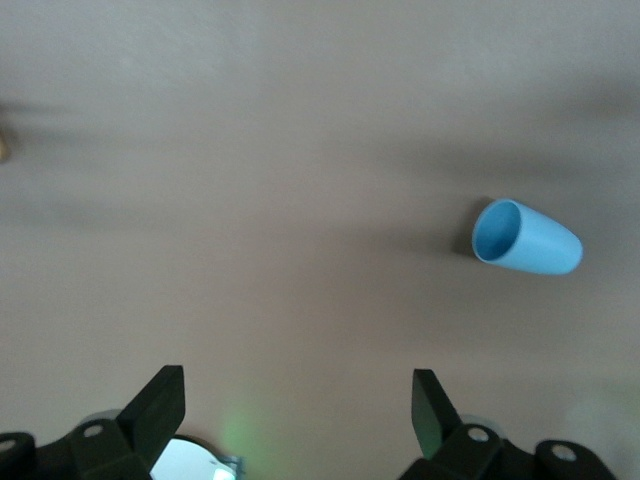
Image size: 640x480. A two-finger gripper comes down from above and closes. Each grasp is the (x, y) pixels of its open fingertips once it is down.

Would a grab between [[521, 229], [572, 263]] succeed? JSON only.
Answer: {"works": false, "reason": "too_narrow"}

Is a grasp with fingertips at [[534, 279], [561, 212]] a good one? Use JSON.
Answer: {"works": true}

